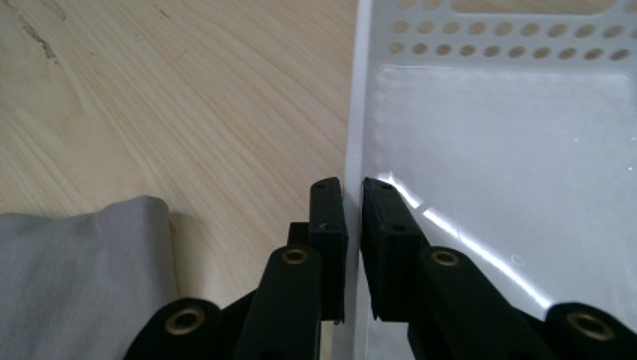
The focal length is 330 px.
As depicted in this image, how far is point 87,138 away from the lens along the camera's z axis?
207 millimetres

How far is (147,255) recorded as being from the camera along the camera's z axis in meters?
0.147

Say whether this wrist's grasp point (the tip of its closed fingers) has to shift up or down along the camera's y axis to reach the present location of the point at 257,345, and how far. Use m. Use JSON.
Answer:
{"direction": "down", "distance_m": 0.018}

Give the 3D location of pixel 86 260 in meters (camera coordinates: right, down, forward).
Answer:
(-0.117, 0.041, 0.164)

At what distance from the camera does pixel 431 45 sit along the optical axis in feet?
0.627

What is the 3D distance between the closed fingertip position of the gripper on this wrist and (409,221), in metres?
0.039

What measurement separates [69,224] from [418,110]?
201 millimetres

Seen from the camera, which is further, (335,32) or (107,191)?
(335,32)

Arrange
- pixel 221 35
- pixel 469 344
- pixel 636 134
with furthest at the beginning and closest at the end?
pixel 221 35 → pixel 636 134 → pixel 469 344

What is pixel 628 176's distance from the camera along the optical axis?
0.569 feet

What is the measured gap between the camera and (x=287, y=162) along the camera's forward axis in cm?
19.1

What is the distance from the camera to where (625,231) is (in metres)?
0.164

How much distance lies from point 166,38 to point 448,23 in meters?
0.192

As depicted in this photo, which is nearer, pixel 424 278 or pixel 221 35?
pixel 424 278

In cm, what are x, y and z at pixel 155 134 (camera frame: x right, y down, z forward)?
(-10.2, -2.9, 20.5)

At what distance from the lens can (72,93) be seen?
0.730 ft

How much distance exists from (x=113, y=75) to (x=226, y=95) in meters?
0.085

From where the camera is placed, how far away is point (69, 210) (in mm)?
189

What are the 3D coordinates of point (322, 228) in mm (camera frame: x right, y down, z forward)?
(1, 11, 75)

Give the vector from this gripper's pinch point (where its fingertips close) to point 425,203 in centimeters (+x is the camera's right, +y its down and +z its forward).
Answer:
(4.9, 0.6, 6.2)

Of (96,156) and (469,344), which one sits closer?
(469,344)

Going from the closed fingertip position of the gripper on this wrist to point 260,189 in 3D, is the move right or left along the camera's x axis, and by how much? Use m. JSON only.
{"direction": "left", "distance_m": 0.041}

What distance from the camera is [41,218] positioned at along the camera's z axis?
173 mm

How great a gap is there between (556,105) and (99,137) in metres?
0.281

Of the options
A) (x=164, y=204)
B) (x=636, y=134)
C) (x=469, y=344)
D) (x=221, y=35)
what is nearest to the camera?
(x=469, y=344)

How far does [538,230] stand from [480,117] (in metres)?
0.070

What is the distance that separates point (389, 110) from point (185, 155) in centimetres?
12.6
